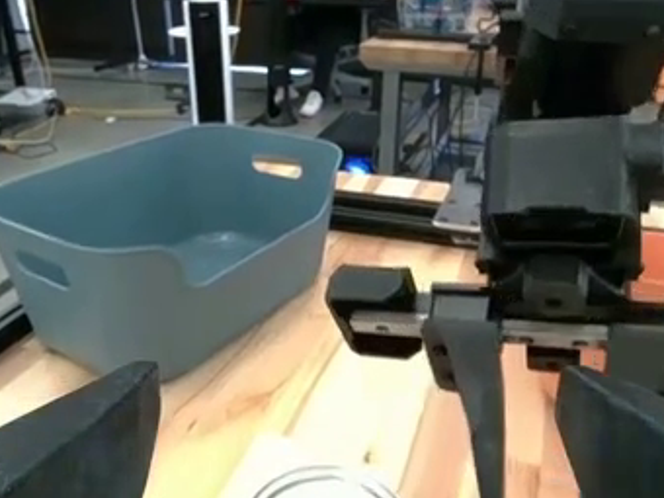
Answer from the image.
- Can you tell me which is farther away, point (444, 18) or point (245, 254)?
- Point (444, 18).
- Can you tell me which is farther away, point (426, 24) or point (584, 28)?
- Point (426, 24).
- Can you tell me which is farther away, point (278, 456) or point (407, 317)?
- Point (278, 456).
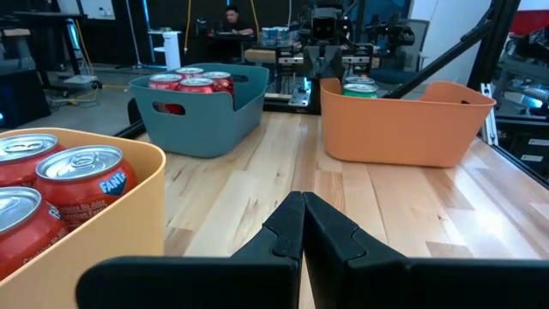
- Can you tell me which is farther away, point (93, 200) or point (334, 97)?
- Point (334, 97).
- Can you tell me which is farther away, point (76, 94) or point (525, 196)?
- Point (76, 94).
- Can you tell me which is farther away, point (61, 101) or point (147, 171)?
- Point (61, 101).
